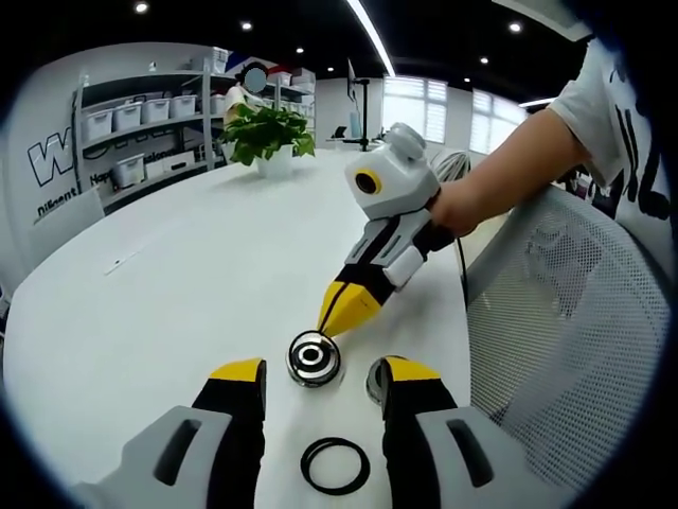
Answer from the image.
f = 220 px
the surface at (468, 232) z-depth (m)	0.227
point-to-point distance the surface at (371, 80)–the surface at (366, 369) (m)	5.934
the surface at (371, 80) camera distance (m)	4.098
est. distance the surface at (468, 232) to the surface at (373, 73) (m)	5.886
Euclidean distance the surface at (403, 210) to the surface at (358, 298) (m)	0.092
